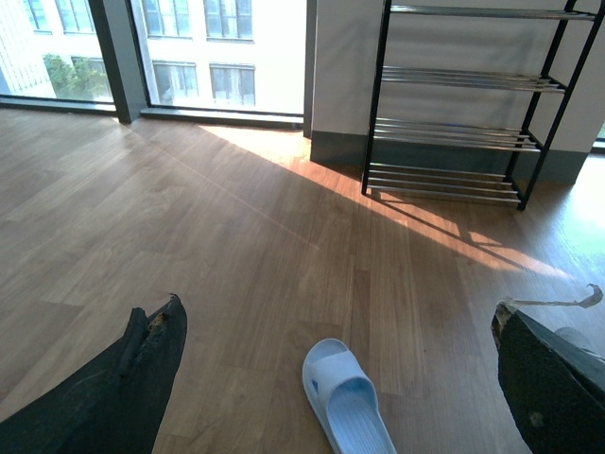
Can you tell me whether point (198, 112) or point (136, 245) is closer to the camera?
point (136, 245)

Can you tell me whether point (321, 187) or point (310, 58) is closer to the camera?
point (321, 187)

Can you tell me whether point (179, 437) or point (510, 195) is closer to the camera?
point (179, 437)

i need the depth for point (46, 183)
approx. 1.22 metres

